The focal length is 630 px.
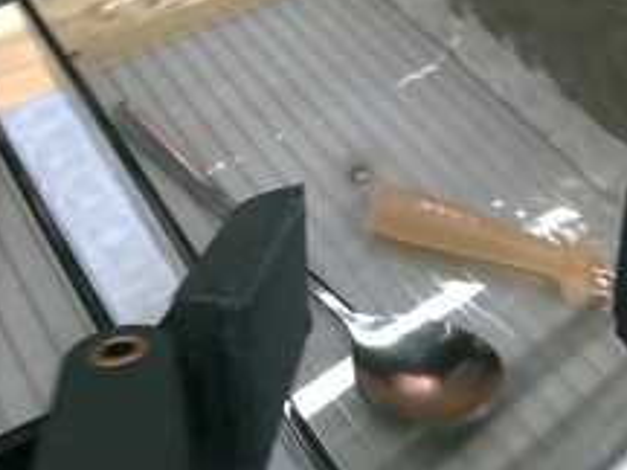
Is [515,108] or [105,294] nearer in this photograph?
[105,294]

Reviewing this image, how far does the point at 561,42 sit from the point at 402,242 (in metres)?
0.101

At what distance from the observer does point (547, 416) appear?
18.8cm

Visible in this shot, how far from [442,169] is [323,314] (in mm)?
75

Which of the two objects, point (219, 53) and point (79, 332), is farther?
point (219, 53)

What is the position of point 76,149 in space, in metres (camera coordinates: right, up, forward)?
(-0.089, 0.033, 0.253)

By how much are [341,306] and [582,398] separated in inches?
3.23

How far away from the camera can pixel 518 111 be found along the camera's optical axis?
25.4 centimetres

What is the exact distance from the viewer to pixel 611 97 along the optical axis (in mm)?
223

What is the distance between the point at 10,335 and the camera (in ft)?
0.703

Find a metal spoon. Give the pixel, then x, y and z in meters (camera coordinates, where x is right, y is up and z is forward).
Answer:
(428, 372), at (0.034, -0.040, 0.184)

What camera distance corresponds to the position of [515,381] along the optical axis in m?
0.194

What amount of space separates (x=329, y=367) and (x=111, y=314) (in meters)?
0.072

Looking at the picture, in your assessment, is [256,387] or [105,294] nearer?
[256,387]

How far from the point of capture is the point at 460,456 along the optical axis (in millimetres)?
184

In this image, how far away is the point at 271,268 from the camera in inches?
3.17

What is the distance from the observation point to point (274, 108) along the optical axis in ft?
0.860

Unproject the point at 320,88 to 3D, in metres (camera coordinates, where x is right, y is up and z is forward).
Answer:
(0.004, 0.063, 0.267)
